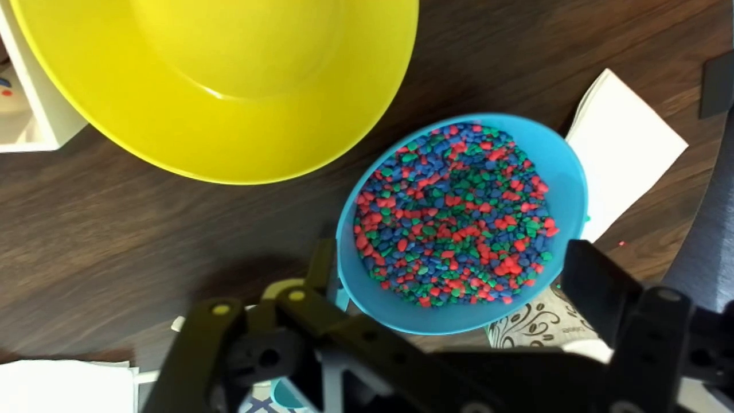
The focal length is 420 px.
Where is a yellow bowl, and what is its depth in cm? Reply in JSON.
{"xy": [242, 132], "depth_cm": 25.7}
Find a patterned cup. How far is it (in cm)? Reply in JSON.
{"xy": [539, 321], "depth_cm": 31.1}
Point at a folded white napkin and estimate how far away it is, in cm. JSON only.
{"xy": [624, 149], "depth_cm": 34.2}
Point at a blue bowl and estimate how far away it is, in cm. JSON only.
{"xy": [566, 172], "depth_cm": 28.5}
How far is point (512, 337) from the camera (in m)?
0.317
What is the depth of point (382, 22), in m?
0.229
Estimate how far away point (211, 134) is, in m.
0.249
